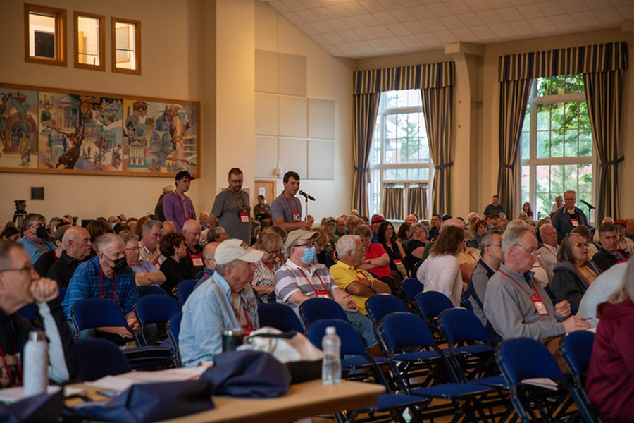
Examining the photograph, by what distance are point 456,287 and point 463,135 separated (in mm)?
12037

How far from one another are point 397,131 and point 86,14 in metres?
8.43

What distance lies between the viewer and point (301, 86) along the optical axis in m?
19.2

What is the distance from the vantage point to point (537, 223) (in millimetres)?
13648

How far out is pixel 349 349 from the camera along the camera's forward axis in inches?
181

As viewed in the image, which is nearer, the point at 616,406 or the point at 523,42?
the point at 616,406

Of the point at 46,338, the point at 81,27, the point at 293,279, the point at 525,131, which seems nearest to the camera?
the point at 46,338

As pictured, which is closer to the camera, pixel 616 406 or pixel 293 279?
pixel 616 406

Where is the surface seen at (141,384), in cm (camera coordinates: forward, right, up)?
(250, -56, -56)

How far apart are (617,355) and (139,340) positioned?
3.23 meters

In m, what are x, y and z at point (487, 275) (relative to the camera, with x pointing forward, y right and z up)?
(5.61, 1.23, -0.46)

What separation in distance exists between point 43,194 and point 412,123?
9321 millimetres

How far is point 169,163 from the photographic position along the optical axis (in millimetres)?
16828

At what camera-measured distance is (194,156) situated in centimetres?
1719

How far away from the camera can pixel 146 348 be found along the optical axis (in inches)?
204

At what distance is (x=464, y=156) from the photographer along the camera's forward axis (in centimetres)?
1833

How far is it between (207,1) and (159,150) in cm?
347

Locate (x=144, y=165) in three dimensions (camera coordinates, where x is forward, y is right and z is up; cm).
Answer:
(1648, -368, 98)

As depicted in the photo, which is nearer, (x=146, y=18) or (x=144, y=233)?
(x=144, y=233)

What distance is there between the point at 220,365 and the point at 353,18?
15.4 meters

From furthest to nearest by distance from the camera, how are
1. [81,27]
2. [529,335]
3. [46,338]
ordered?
[81,27] > [529,335] > [46,338]

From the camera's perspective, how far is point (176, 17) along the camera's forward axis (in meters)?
16.9

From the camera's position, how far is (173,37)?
16875 millimetres
